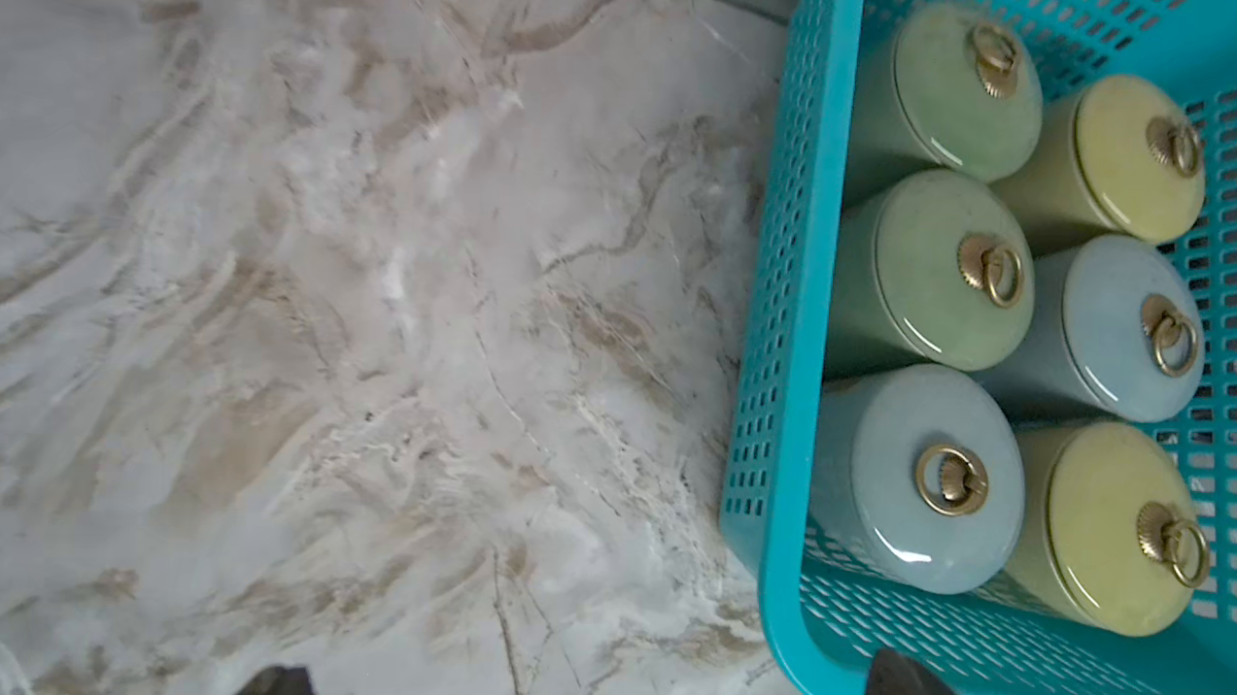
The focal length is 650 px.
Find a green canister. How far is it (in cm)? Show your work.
Location: (949, 100)
Edges: (918, 7), (946, 167)
Apparent size = √((946 - 918)² + (167 - 7)²) = 162 px
True size ≈ 6.9 cm
Depth = focal length · true size / apparent size = 650 · 6.9 / 162 = 27.7 cm
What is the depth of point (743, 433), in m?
0.295
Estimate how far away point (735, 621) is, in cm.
30.7
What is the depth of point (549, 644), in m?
0.281
